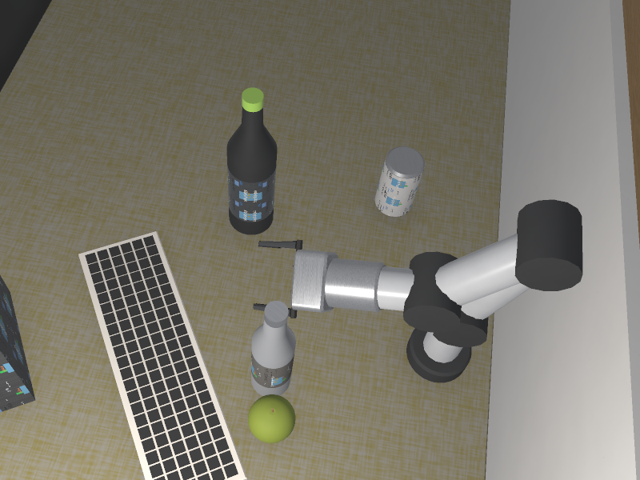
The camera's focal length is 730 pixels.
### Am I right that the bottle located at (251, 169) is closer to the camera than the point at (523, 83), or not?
Yes.

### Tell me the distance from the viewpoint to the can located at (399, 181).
Approximately 119.2 centimeters.

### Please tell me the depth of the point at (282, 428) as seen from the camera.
Around 101.6 centimeters.

